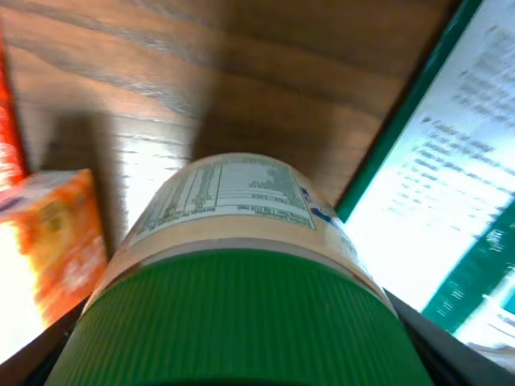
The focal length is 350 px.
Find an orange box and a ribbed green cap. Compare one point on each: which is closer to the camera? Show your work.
Orange box: pixel (23, 251), depth ≈ 10.6 cm
Ribbed green cap: pixel (233, 316), depth ≈ 5.3 cm
Depths: 5.3 < 10.6
Closer to the camera: ribbed green cap
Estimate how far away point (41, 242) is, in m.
0.112
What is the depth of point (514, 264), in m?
0.139
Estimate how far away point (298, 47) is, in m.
0.128
